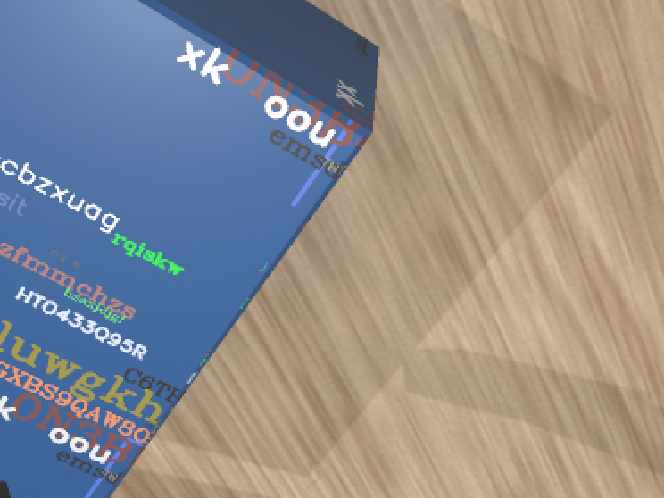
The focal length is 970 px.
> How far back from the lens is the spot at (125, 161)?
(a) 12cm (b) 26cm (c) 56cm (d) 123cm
(a) 12cm
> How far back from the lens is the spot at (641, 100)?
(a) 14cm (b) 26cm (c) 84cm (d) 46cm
(a) 14cm
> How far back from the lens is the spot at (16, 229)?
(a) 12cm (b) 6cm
(a) 12cm
